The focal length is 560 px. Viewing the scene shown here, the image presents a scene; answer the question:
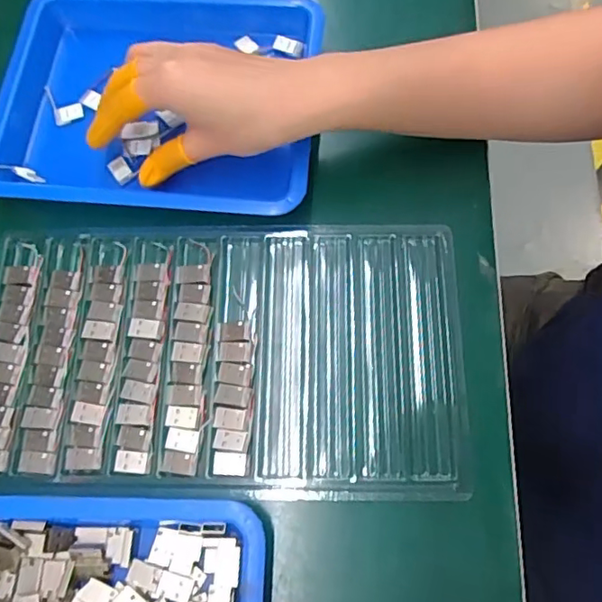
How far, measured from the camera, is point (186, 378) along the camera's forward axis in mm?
335

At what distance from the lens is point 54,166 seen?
1.277ft

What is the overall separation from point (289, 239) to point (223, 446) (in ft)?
0.44

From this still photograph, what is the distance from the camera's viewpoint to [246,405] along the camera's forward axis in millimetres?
327

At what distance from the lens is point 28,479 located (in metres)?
0.32

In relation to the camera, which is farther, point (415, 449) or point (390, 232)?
point (390, 232)

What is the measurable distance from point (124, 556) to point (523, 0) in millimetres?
1888

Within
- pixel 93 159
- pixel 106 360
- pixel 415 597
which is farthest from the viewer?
pixel 93 159

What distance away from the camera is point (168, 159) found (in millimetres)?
352

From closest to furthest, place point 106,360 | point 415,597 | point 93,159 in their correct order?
point 415,597
point 106,360
point 93,159

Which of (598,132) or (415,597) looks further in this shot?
(598,132)

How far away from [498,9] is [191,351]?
175.6 cm

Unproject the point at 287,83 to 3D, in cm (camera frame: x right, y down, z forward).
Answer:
(-0.8, -12.2, 31.0)

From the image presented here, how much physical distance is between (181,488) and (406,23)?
471 millimetres

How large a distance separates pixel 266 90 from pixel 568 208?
1.04 meters

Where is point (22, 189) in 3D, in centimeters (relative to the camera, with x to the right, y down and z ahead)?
(-17.9, -7.1, 35.9)

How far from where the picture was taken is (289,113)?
312 mm

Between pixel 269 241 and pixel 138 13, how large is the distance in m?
0.21

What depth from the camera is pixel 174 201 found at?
35.1cm

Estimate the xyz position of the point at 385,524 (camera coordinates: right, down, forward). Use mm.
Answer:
(47, 124, 315)

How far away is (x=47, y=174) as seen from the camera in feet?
1.27

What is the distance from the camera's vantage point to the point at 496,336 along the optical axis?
0.34 m
